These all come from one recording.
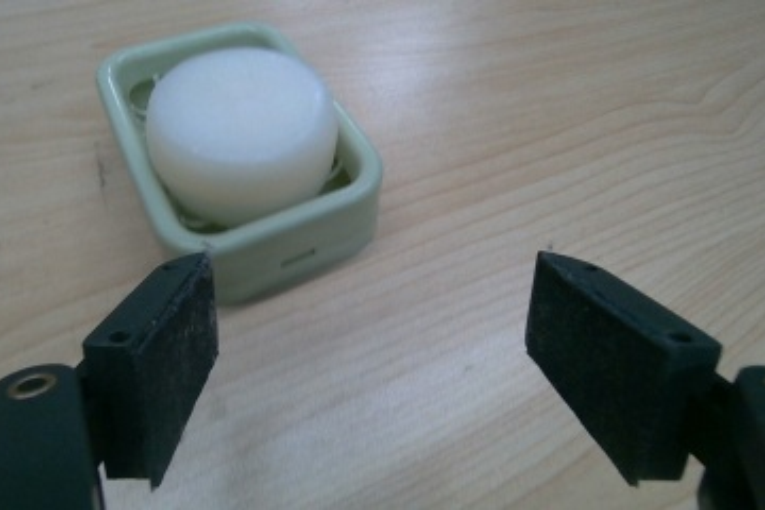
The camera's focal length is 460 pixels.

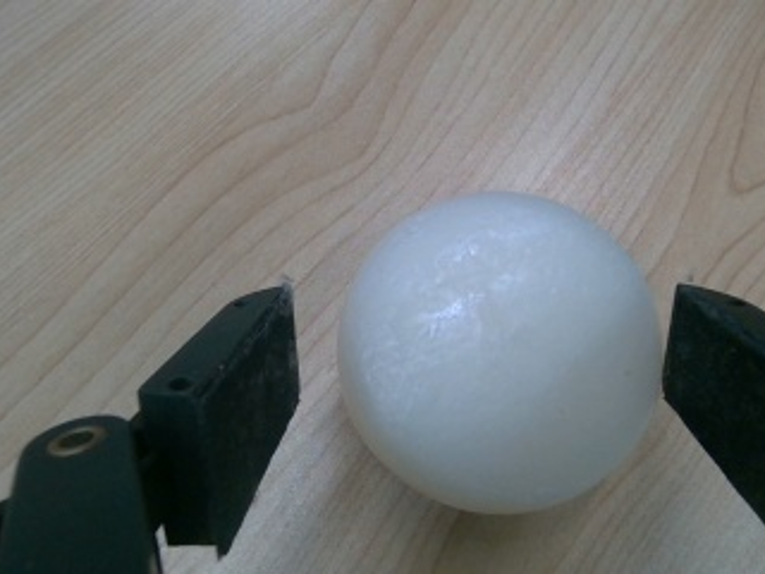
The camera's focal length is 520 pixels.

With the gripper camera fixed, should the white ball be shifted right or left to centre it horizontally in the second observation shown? left
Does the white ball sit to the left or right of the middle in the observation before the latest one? left
